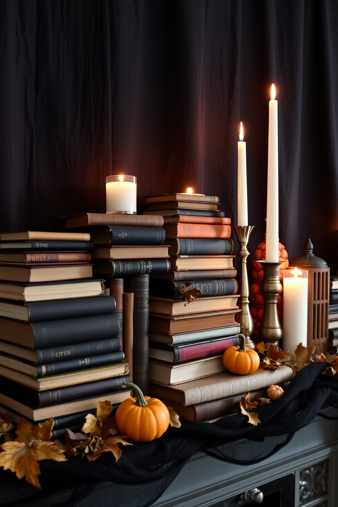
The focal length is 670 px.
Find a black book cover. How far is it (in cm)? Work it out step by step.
Position in the image: (140, 329)
Endpoints: (139, 275), (143, 393)
Size in pixels = √((143 - 139)² + (393 - 275)²) = 118 px
Real size ≈ 20.6 cm
Depth = focal length × real size / size in pixels = 670 × 20.6 / 118 = 117.0 cm
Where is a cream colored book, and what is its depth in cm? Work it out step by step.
Position in the image: (220, 386)
Endpoints: (151, 395), (291, 374)
Size in pixels = √((291 - 151)² + (395 - 374)²) = 142 px
Real size ≈ 24.6 cm
Depth = focal length × real size / size in pixels = 670 × 24.6 / 142 = 116.1 cm
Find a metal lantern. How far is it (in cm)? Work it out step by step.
Position in the image: (316, 296)
Endpoints: (309, 239), (324, 353)
Size in pixels = √((324 - 309)² + (353 - 239)²) = 115 px
Real size ≈ 25.0 cm
Depth = focal length × real size / size in pixels = 670 × 25.0 / 115 = 145.7 cm
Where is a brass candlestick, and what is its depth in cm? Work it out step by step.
Position in the image: (245, 285)
Endpoints: (242, 226), (248, 348)
Size in pixels = √((248 - 242)² + (348 - 226)²) = 122 px
Real size ≈ 25.6 cm
Depth = focal length × real size / size in pixels = 670 × 25.6 / 122 = 140.6 cm
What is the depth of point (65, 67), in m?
1.295
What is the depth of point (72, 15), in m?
1.298
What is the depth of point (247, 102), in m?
1.617
